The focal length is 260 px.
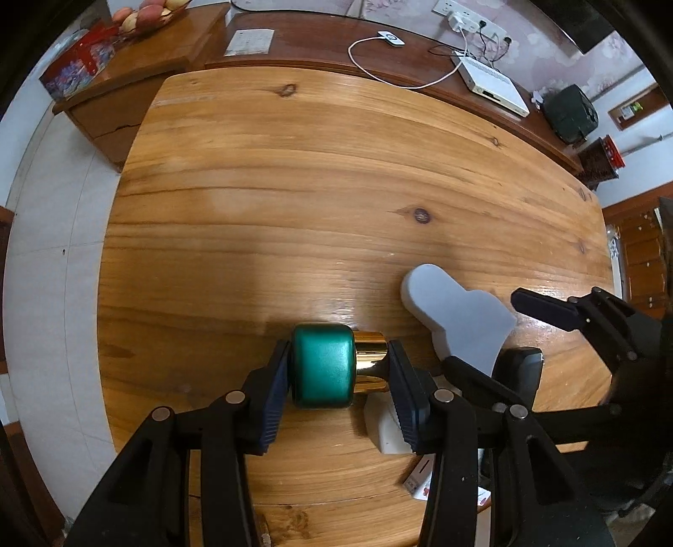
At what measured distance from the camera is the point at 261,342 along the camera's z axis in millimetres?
131

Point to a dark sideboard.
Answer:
[319, 55]

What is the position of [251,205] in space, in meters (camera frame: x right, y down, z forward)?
(-0.049, -0.044, 0.139)

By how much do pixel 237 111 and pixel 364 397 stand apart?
206 mm

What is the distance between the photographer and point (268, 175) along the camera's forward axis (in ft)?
0.470

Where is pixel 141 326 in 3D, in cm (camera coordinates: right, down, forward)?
(-11.3, 2.6, 11.6)

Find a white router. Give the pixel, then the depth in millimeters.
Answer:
[494,85], 613 millimeters

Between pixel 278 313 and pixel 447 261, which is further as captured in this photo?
pixel 447 261

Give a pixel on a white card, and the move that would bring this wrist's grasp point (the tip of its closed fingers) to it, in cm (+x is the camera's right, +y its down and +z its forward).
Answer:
(385, 429), offset (2.5, 3.9, -1.7)

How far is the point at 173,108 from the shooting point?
133 mm

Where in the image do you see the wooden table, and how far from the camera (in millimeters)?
[336, 189], 151 millimeters

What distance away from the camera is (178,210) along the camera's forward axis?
0.128 metres

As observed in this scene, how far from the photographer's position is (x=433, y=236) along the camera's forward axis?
163 millimetres

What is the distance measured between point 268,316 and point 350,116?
0.150 metres

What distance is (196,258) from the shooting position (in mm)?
128

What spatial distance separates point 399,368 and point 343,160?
129mm

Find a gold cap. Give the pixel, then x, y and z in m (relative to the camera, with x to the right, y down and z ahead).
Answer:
(369, 348), at (0.014, 0.030, 0.112)

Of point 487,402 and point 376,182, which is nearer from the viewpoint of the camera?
point 487,402

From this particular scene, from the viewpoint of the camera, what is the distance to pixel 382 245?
153 mm

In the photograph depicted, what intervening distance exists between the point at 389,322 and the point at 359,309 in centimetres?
2.0

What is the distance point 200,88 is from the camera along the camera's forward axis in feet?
0.455

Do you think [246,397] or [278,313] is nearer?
[246,397]
